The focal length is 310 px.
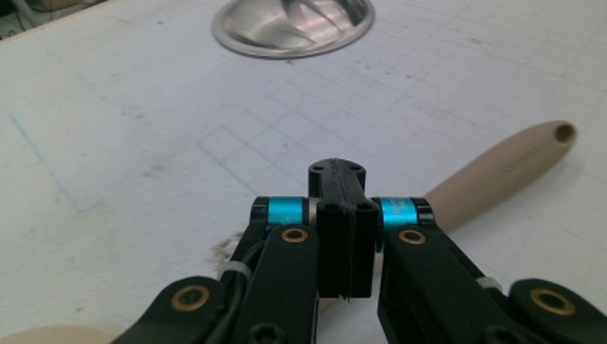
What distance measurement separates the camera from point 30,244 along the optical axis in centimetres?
15.1

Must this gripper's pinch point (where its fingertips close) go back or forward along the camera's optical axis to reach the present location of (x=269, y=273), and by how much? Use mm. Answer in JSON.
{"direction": "back", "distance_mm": 59}

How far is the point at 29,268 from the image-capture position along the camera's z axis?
0.143 m

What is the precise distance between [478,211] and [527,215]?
0.024 metres

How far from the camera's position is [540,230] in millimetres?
139

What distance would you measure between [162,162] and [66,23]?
26.2 centimetres

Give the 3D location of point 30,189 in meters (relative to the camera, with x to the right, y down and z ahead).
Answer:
(-0.154, 0.011, 0.175)

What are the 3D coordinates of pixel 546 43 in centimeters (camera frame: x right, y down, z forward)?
(19.0, -9.9, 24.0)

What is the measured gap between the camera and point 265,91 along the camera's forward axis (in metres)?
0.220

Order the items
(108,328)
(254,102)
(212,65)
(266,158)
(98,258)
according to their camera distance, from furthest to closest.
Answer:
(212,65) → (254,102) → (266,158) → (98,258) → (108,328)

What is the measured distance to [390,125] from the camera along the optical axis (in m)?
0.189

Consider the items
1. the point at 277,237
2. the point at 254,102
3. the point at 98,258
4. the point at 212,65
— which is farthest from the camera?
the point at 212,65

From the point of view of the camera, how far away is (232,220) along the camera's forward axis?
0.153 metres

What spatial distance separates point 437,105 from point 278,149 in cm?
10.7

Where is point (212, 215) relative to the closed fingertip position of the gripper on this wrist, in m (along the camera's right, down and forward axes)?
(-0.056, 0.016, 0.043)

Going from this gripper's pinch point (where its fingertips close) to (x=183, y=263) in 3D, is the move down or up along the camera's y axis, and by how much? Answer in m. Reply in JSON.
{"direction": "down", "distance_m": 0.035}

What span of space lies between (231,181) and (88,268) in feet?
0.251

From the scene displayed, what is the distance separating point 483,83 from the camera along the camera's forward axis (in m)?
0.211

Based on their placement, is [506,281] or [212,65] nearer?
[506,281]

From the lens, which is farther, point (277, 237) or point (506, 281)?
point (506, 281)

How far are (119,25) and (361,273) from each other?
35.3 centimetres

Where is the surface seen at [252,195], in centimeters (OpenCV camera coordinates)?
(-2.6, 1.3, 16.2)

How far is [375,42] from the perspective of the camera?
0.253 metres

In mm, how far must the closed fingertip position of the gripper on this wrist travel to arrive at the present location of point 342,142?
75

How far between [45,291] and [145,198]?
2.23 inches

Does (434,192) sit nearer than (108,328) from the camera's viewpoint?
No

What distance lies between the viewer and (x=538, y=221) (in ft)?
0.467
